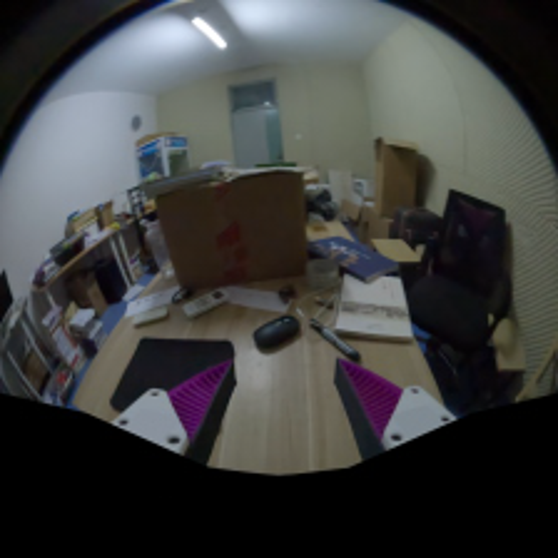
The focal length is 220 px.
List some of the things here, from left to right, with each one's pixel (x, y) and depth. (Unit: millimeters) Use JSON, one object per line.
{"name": "brown cardboard box", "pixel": [105, 215], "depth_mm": 1890}
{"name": "clear plastic bottle", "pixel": [155, 242], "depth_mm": 657}
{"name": "black mouse pad", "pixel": [163, 364], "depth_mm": 388}
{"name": "white remote control", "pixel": [217, 297], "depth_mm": 593}
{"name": "brown cardboard box", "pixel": [252, 227], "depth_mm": 572}
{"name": "black computer mouse", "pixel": [282, 330], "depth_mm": 437}
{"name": "black marker pen", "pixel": [317, 327], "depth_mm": 454}
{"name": "brown cardboard box", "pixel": [349, 210], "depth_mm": 2934}
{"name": "dark blue book", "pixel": [359, 260], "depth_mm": 666}
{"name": "brown cardboard box", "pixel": [372, 225], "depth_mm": 2241}
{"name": "white book", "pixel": [374, 310], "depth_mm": 470}
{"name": "brown cardboard box", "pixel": [397, 163], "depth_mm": 1599}

